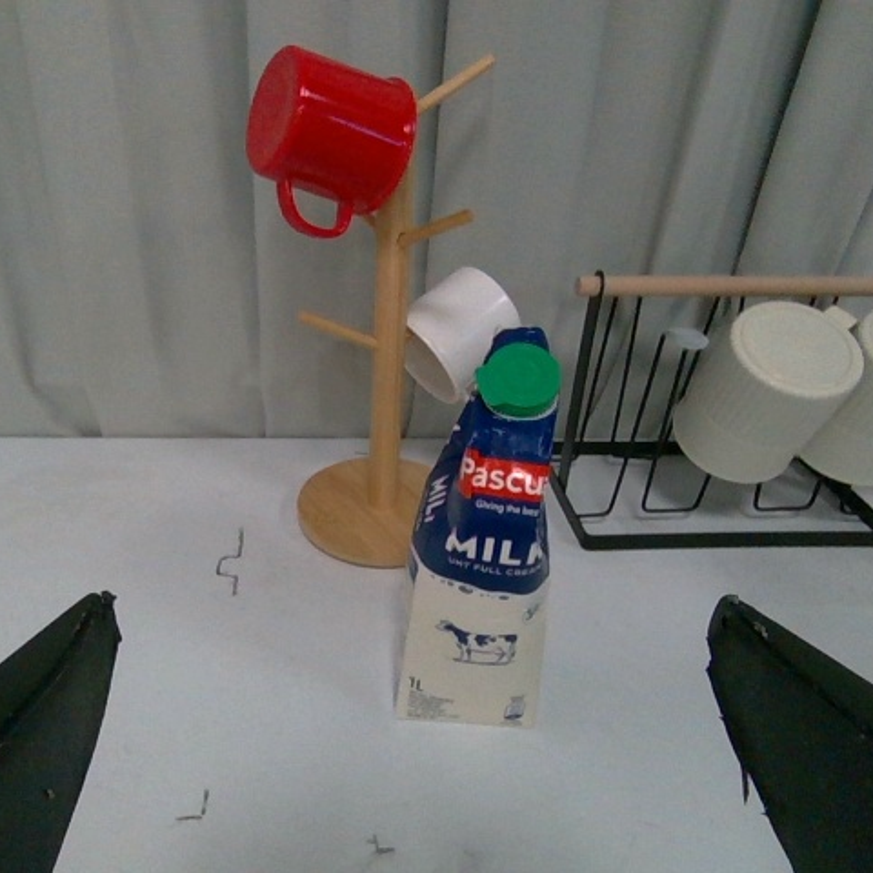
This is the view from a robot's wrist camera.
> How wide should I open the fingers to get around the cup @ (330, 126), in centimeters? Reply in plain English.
The width of the cup @ (330, 126) is 9.2 centimetres.
